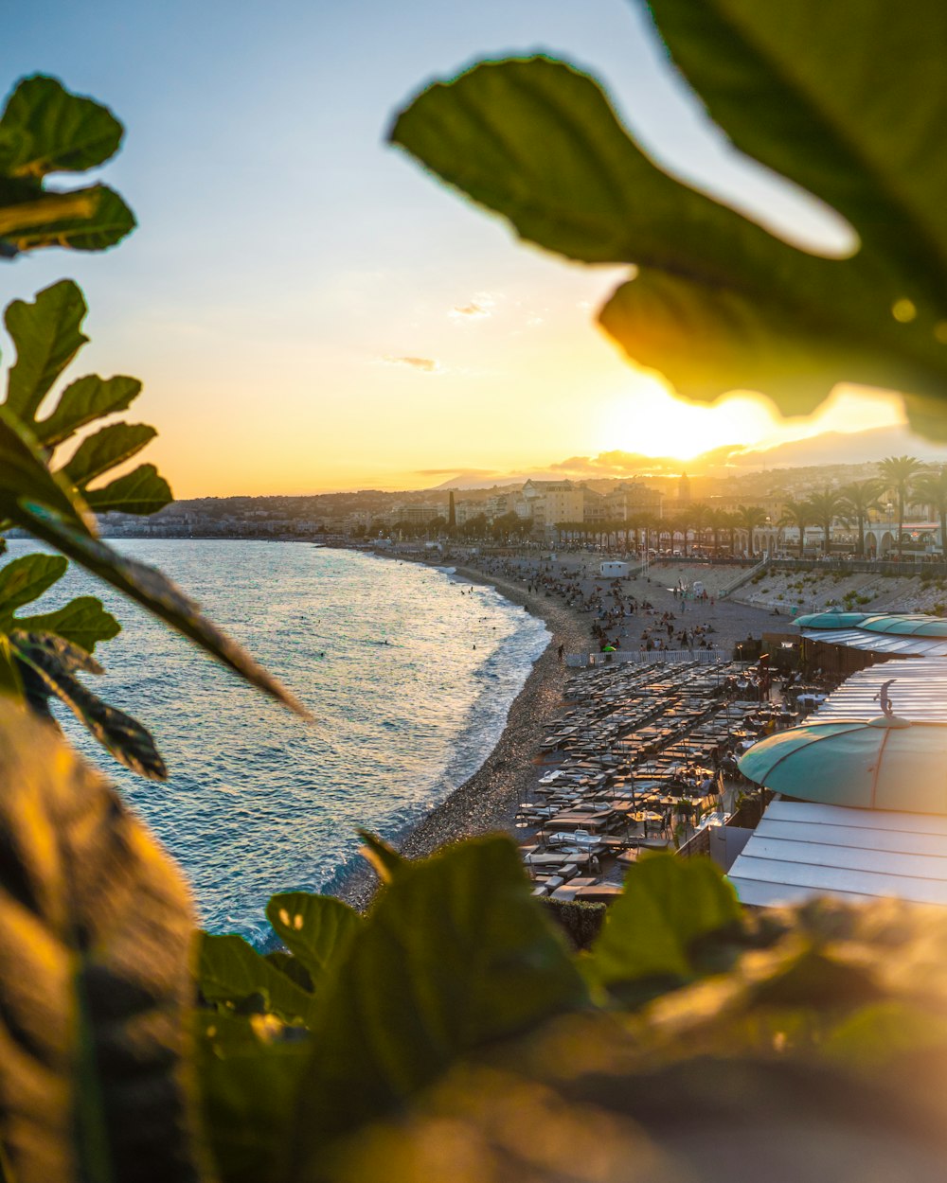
<question>Can you tell how far the large green leaf at x=430, y=987 is from the camera?</question>
<answer>Depth: 45.8 centimetres.</answer>
